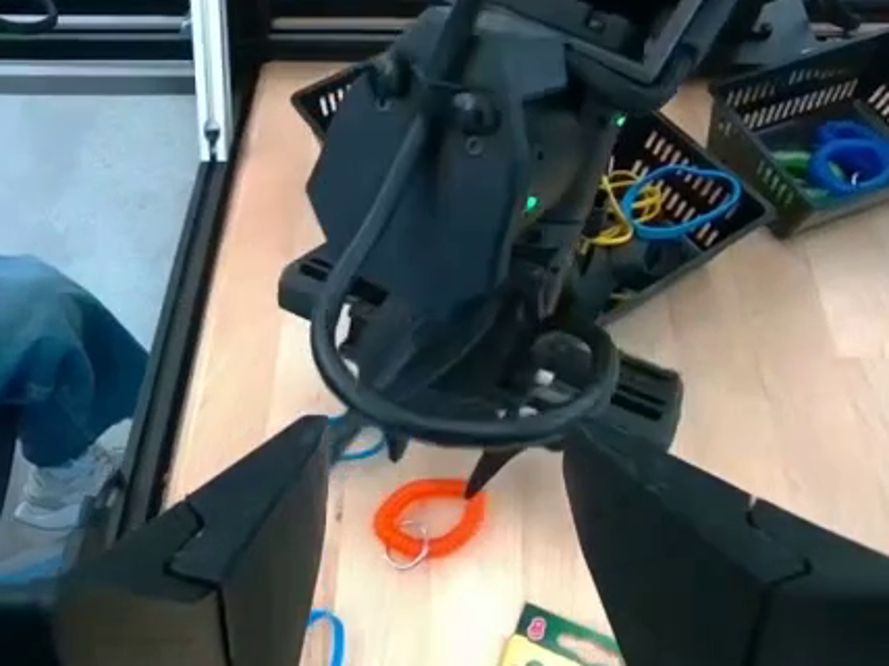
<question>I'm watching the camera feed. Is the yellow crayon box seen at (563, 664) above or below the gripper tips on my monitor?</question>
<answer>below</answer>
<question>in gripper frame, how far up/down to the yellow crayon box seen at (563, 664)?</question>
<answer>down 19.8 centimetres</answer>
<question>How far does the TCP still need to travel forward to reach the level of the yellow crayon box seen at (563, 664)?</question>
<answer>14.0 centimetres</answer>
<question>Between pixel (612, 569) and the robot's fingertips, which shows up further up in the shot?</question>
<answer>the robot's fingertips</answer>
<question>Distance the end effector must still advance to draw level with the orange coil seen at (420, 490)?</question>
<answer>21.0 centimetres</answer>
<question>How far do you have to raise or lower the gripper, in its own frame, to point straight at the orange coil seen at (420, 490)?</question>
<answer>down 15.0 centimetres</answer>
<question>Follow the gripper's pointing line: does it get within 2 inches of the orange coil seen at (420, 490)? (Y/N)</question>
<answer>N</answer>
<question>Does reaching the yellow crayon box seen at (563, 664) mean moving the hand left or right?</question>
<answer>right</answer>
